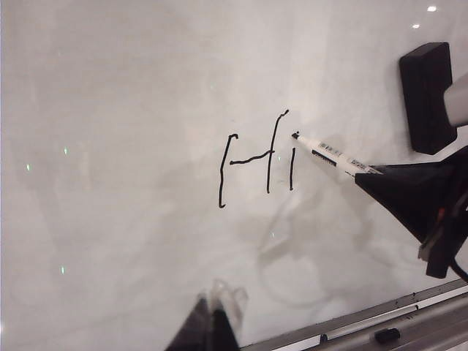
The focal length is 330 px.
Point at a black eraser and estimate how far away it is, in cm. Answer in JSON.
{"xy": [428, 95], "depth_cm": 37.4}
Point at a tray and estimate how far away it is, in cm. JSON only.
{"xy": [421, 316], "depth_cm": 52.5}
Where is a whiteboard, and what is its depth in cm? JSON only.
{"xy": [110, 110], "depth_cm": 26.8}
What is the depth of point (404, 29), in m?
0.37
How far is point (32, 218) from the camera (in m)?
0.27
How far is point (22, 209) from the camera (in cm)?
26.2
